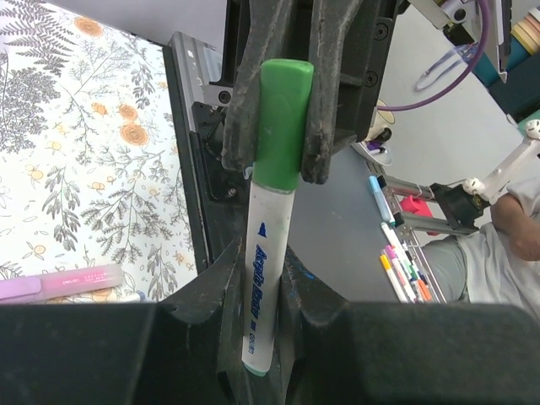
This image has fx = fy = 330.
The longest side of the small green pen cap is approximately 29 millimeters.
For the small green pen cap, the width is 11 millimeters.
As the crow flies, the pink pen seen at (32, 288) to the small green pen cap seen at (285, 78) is 317 millimeters.
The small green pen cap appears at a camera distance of 73 millimeters.
